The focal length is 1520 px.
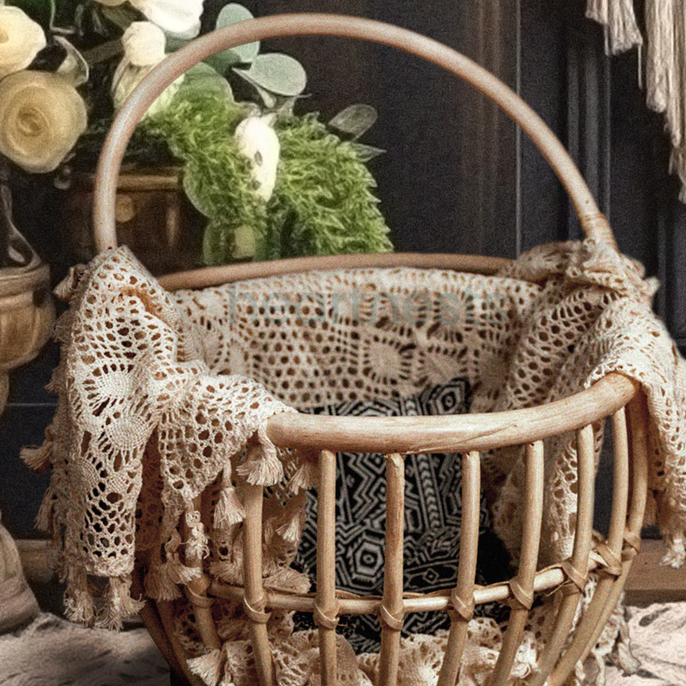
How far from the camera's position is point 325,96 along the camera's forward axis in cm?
218

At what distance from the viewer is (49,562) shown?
144 cm

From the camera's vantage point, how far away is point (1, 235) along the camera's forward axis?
1.88 m

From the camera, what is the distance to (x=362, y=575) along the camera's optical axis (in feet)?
5.68

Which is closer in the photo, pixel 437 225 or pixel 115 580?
pixel 115 580

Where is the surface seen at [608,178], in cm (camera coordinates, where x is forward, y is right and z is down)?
(218, 38, -24)

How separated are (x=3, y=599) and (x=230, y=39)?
712mm

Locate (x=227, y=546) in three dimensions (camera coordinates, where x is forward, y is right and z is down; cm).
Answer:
(135, -10, 18)

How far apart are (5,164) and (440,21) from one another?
679mm

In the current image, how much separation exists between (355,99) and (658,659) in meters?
0.92

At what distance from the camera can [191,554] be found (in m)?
1.31

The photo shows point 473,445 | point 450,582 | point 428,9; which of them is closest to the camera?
point 473,445

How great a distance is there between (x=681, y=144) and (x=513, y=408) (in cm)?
60

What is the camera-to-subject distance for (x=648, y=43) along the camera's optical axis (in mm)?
2107

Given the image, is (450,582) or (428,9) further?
(428,9)

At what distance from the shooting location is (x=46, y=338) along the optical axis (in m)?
1.84

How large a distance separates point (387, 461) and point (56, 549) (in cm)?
38

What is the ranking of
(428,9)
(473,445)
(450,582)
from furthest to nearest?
(428,9), (450,582), (473,445)

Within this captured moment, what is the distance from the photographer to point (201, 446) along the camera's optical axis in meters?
1.29

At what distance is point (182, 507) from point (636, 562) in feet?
3.23

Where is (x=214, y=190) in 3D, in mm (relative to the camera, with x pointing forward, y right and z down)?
(1831, -155, -184)

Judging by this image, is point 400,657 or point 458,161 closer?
point 400,657

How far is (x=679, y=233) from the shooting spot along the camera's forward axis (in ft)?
7.14
